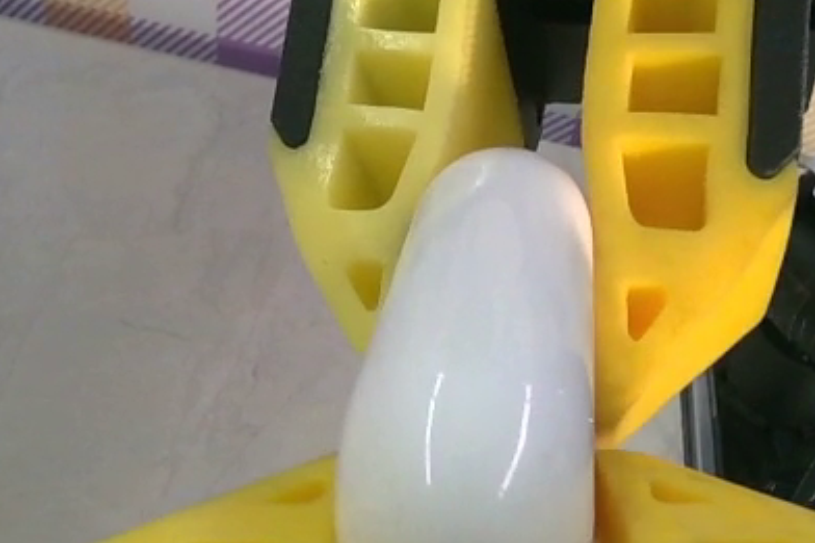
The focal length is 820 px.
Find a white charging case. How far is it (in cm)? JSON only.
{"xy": [462, 415], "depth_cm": 6.3}
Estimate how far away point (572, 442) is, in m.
0.067
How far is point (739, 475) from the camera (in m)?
0.442
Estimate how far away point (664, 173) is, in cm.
9.7
